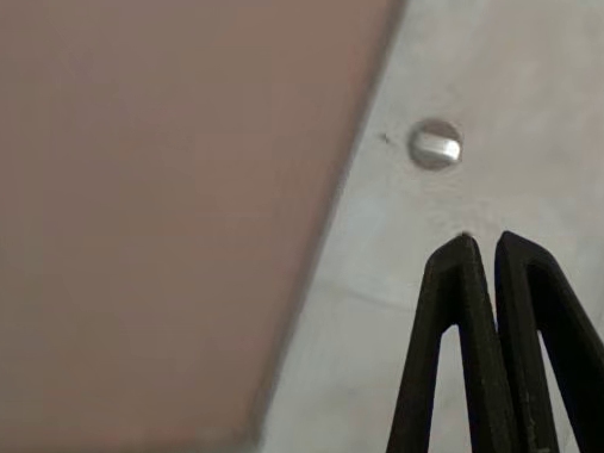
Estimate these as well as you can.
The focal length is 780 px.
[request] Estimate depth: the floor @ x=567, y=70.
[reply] 89.0 centimeters
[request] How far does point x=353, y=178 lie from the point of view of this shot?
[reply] 85.7 centimeters
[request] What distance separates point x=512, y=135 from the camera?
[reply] 86.8 centimeters
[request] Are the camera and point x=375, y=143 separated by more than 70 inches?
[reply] no
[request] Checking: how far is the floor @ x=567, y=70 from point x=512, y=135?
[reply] 10.8 centimeters
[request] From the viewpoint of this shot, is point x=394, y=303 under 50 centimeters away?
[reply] no
